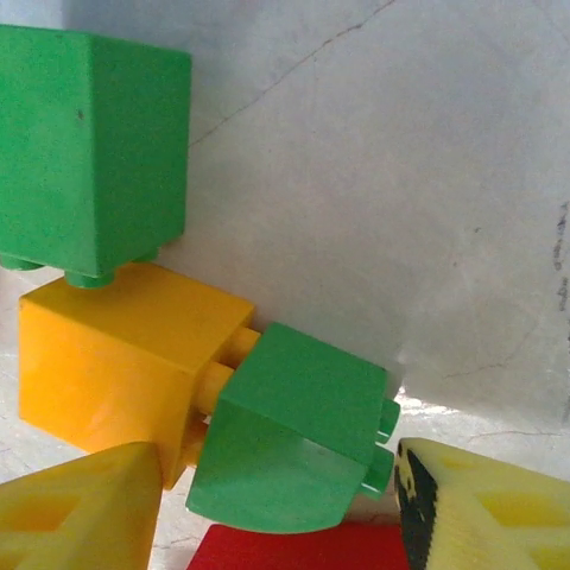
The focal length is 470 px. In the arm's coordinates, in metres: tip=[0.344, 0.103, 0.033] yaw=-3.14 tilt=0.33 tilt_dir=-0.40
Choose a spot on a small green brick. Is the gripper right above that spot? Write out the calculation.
Small green brick: at (293, 429)
Spot straight below the gripper: (277, 462)
Offset right in the picture ≈ 0.005 m
Offset up in the picture ≈ 0.014 m
Picture right, in the arm's axes = (cos(yaw), sin(yaw)) = (cos(-3.14), sin(-3.14)) = (-1.000, -0.002)
Picture up, in the arm's axes = (-sin(yaw), cos(yaw)) = (0.002, -1.000)
Move = offset right × picture right + offset up × picture up = 0.005 × (-1.000, -0.002) + 0.014 × (0.002, -1.000) = (-0.005, -0.014) m
New position = tip + move = (0.344, 0.103) + (-0.005, -0.014) = (0.339, 0.089) m
Distance to move = √((-0.005)² + (-0.014)²) = 0.015 m
Lined up (within 0.02 m)? 0.015 < 0.02, so yes
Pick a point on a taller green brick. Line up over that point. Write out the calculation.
Taller green brick: at (63, 143)
Spot straight below the gripper: (277, 462)
Offset right in the picture ≈ -0.032 m
Offset up in the picture ≈ 0.061 m
Picture right, in the arm's axes = (cos(yaw), sin(yaw)) = (cos(-3.14), sin(-3.14)) = (-1.000, -0.002)
Picture up, in the arm's axes = (-sin(yaw), cos(yaw)) = (0.002, -1.000)
Move = offset right × picture right + offset up × picture up = -0.032 × (-1.000, -0.002) + 0.061 × (0.002, -1.000) = (0.032, -0.061) m
New position = tip + move = (0.344, 0.103) + (0.032, -0.061) = (0.376, 0.042) m
Distance to move = √(0.032² + (-0.061)²) = 0.069 m
Lined up before moving (within 0.02 m)? 0.069 ≥ 0.02, so no
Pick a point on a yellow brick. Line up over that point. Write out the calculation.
Yellow brick: at (122, 358)
Spot straight below the gripper: (277, 462)
Offset right in the picture ≈ -0.028 m
Offset up in the picture ≈ 0.023 m
Picture right, in the arm's axes = (cos(yaw), sin(yaw)) = (cos(-3.14), sin(-3.14)) = (-1.000, -0.002)
Picture up, in the arm's axes = (-sin(yaw), cos(yaw)) = (0.002, -1.000)
Move = offset right × picture right + offset up × picture up = -0.028 × (-1.000, -0.002) + 0.023 × (0.002, -1.000) = (0.028, -0.023) m
New position = tip + move = (0.344, 0.103) + (0.028, -0.023) = (0.372, 0.080) m
Distance to move = √(0.028² + (-0.023)²) = 0.036 m
Lined up before moving (within 0.02 m)? 0.036 ≥ 0.02, so no
